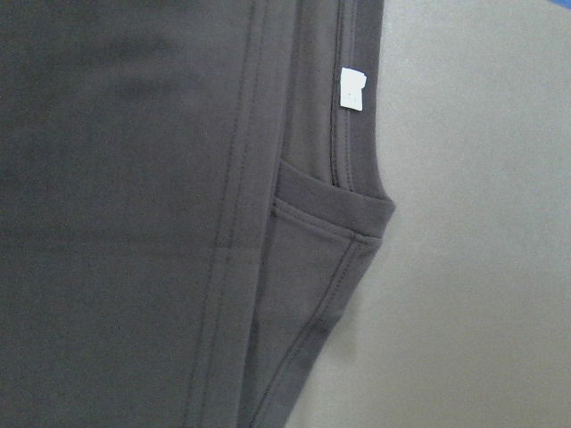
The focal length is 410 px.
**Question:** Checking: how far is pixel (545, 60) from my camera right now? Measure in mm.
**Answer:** Approximately 230 mm.

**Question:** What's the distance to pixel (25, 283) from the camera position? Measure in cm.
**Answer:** Approximately 16.1 cm.

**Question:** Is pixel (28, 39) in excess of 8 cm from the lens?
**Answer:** Yep.

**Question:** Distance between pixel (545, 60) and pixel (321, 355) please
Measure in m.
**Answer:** Approximately 0.203 m.

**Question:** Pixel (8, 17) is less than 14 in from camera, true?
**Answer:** Yep.

